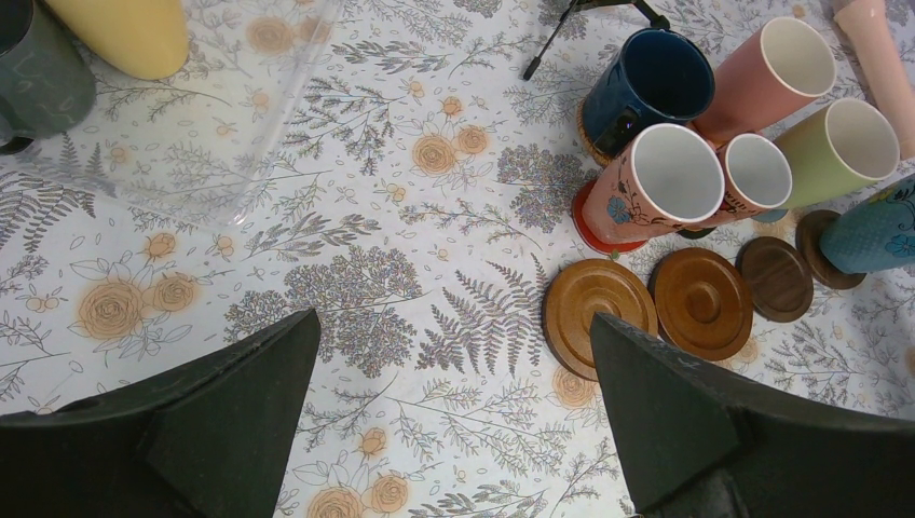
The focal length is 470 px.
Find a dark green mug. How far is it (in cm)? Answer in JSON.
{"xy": [45, 76], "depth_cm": 30.8}
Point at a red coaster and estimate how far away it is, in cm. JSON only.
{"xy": [601, 247], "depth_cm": 43.4}
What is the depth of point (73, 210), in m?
0.344
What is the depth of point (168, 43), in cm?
35.6
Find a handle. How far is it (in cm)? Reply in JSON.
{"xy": [878, 59], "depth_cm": 56.5}
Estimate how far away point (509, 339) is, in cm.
39.7
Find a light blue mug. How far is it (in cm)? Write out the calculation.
Position in the image: (869, 240)
Opposite edges: (865, 200), (877, 269)
Size in the image = √((877 − 865)² + (269 − 200)²) = 70 px
Real size ≈ 6.8 cm
Distance = focal length × real size / size in the image = 470 × 6.8 / 70 = 45.7 cm
